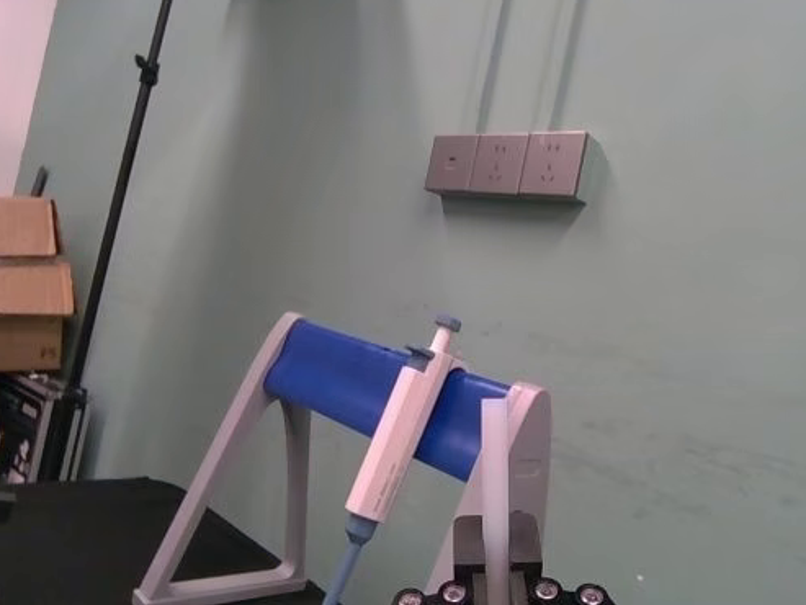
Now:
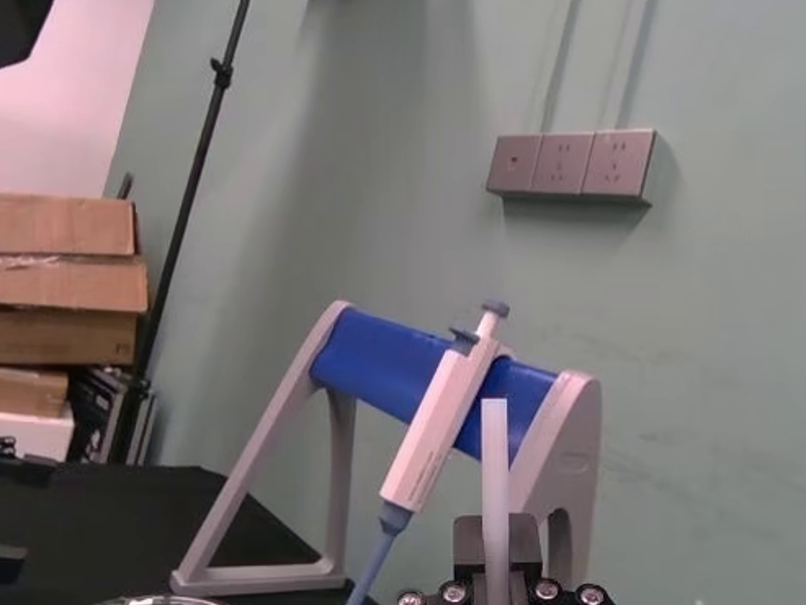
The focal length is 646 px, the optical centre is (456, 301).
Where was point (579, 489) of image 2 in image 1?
[533, 492]
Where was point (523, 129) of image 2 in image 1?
[460, 129]
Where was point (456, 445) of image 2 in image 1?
[416, 456]
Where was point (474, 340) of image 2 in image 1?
[430, 356]
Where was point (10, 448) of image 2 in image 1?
out of view
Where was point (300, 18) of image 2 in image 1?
[224, 8]
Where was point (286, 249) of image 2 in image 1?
[222, 247]
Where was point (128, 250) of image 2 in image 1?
[49, 251]
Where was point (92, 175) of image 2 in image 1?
[1, 171]
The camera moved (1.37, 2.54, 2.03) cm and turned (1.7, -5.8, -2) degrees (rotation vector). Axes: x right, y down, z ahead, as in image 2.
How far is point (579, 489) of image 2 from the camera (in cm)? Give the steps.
Same point in image 1: (533, 492)
Lens distortion: small
Corrected for the turn = (533, 492) rotated by (-1.7, 5.8, 2) degrees = (594, 520)
Disparity in y = 520 - 489 = 31 px
Pixels from centre = 520 - 301 = 219 px
Depth = (focal length · move down - pixels from centre · move ahead) / disparity = (646 · 2.54 - 219 · 2.03) / 31 = (1640.84 - 444.57) / 31 = 1196.27 / 31 = 38.6 cm
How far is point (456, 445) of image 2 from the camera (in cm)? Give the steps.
Same point in image 1: (416, 456)
Lens distortion: small
Corrected for the turn = (416, 456) rotated by (-1.7, 5.8, 2) degrees = (476, 476)
Disparity in y = 476 - 445 = 31 px
Pixels from centre = 476 - 301 = 175 px
Depth = (focal length · move down - pixels from centre · move ahead) / disparity = (646 · 2.54 - 175 · 2.03) / 31 = (1640.84 - 355.25) / 31 = 1285.59 / 31 = 41.5 cm
